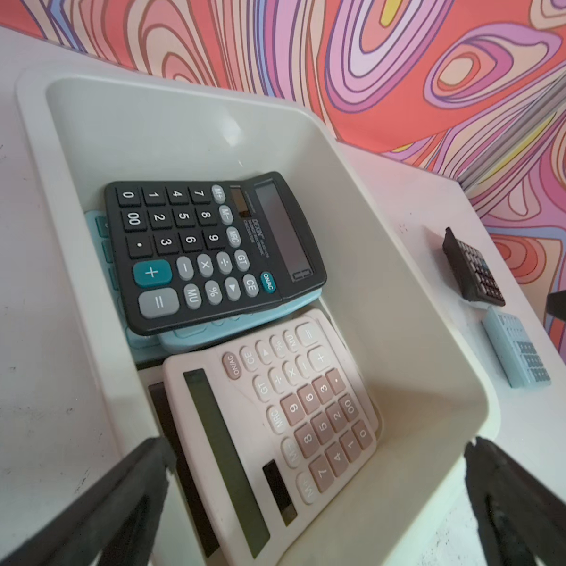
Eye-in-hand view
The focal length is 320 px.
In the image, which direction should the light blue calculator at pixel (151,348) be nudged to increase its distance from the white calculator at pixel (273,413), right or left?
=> left
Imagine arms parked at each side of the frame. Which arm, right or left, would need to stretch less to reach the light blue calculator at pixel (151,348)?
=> left
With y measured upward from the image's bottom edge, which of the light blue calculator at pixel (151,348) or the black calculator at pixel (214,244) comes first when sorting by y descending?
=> the black calculator
